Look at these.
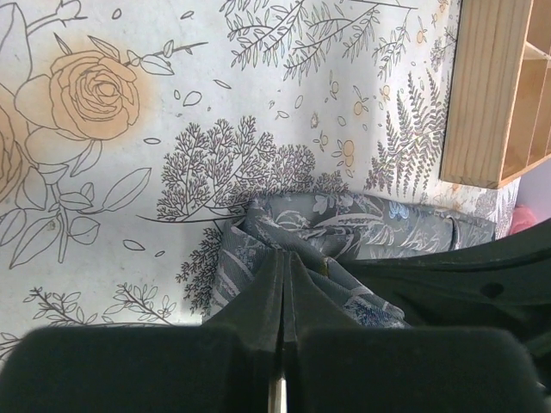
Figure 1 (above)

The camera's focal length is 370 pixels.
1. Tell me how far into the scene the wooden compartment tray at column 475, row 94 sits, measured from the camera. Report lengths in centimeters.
29.9
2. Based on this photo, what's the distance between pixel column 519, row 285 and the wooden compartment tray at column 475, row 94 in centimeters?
20.8
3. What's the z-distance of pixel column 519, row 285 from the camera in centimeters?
14.6
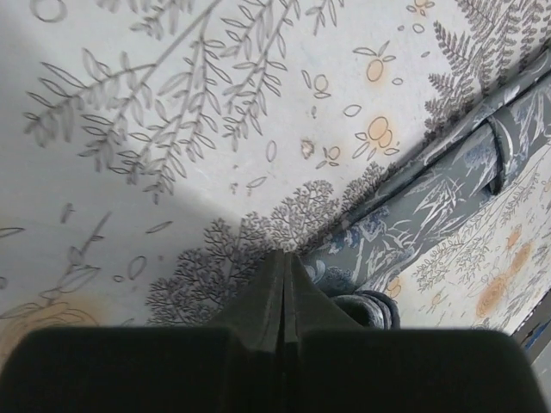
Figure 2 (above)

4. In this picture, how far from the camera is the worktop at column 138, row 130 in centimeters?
10.7
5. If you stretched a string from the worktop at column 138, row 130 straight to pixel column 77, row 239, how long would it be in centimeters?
3.7
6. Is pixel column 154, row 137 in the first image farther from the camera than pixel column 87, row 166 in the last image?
yes
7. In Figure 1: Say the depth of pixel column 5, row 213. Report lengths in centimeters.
10.4
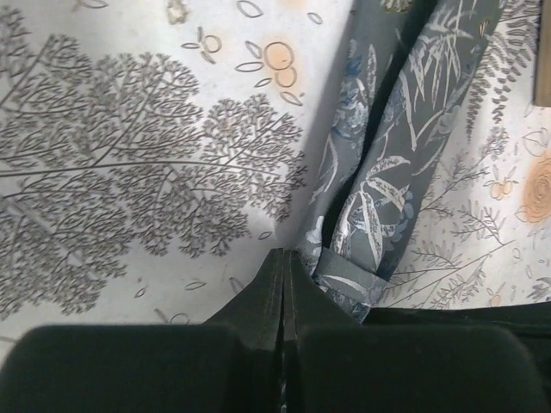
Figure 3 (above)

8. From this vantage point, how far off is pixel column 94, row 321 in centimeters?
12.8
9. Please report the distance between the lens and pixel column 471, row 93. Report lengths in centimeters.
17.9
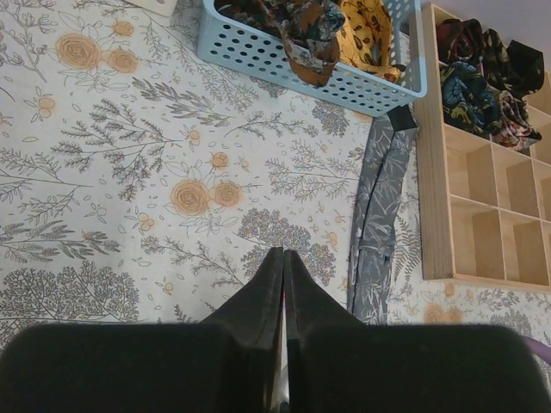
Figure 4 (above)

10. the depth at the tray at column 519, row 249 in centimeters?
60.6
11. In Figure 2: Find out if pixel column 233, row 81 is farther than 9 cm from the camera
yes
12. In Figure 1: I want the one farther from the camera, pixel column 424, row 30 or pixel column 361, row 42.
pixel column 424, row 30
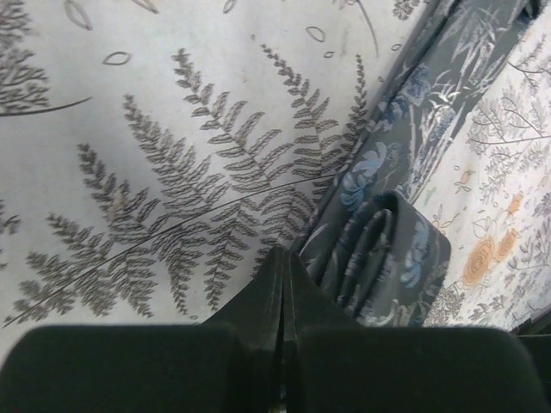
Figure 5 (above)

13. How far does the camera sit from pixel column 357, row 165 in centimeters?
14.7
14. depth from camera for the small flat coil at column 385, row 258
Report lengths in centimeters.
13.1
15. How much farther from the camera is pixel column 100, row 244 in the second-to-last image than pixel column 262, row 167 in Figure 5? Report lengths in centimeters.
20.9
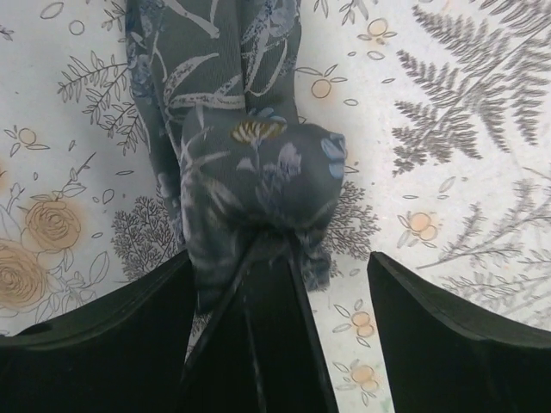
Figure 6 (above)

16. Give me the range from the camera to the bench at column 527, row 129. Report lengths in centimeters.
16.3
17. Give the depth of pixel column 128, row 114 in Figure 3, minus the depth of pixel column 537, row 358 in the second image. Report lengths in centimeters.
-33.0
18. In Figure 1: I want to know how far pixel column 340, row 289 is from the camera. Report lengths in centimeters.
15.2
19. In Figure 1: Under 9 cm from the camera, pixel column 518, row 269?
no
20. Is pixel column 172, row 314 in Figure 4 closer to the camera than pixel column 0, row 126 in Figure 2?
no
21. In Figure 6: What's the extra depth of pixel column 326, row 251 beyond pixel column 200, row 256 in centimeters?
5.4
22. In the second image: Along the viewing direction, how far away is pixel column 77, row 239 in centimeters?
10.9
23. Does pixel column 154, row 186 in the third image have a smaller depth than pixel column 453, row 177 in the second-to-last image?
yes
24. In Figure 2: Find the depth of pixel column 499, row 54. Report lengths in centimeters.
18.2
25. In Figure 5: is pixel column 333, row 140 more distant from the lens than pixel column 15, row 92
yes
